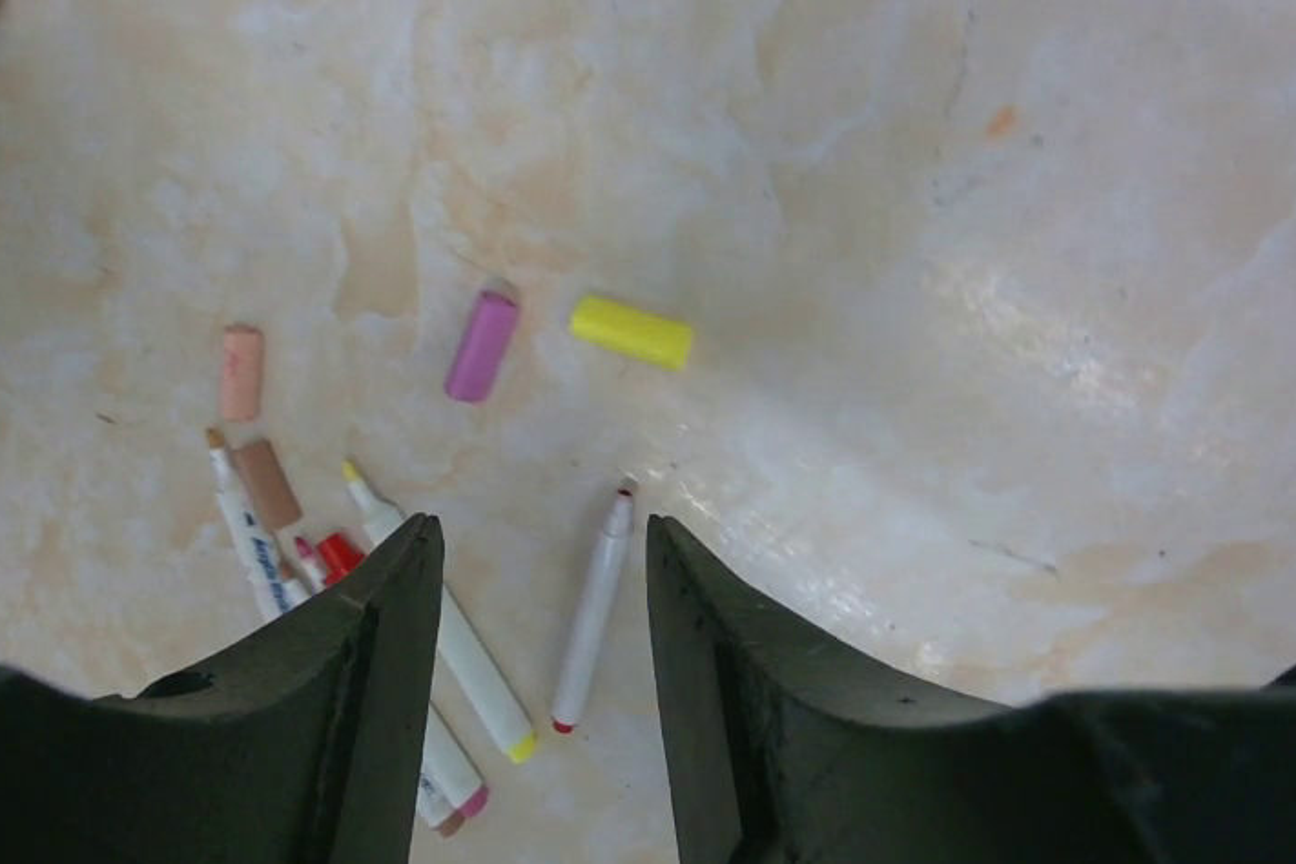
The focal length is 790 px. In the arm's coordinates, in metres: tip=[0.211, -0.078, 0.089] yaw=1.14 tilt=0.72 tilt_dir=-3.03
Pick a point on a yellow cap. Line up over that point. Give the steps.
Yellow cap: at (613, 327)
Where the gripper would land: (658, 441)
Gap right in the image ≈ -0.010 m
Gap up in the image ≈ 0.032 m
Image right, in the arm's axes = (cos(yaw), sin(yaw)) = (cos(1.14), sin(1.14)) = (0.418, 0.909)
Image up, in the arm's axes = (-sin(yaw), cos(yaw)) = (-0.909, 0.418)
Move = gap right · image right + gap up · image up = -0.010 · (0.418, 0.909) + 0.032 · (-0.909, 0.418) = (-0.033, 0.004) m
New position = tip + move = (0.211, -0.078) + (-0.033, 0.004) = (0.178, -0.074) m
Distance to move = √((-0.033)² + 0.004²) = 0.033 m
Already lined up (within 0.02 m)? 0.033 ≥ 0.02, so no
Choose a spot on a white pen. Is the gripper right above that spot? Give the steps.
White pen: at (602, 575)
Where the gripper would land: (658, 441)
Gap right in the image ≈ -0.014 m
Gap up in the image ≈ -0.042 m
Image right, in the arm's axes = (cos(yaw), sin(yaw)) = (cos(1.14), sin(1.14)) = (0.418, 0.909)
Image up, in the arm's axes = (-sin(yaw), cos(yaw)) = (-0.909, 0.418)
Move = gap right · image right + gap up · image up = -0.014 · (0.418, 0.909) + (-0.042) · (-0.909, 0.418) = (0.032, -0.030) m
New position = tip + move = (0.211, -0.078) + (0.032, -0.030) = (0.243, -0.108) m
Distance to move = √(0.032² + (-0.030)²) = 0.044 m
Lined up (within 0.02 m)? 0.044 ≥ 0.02, so no
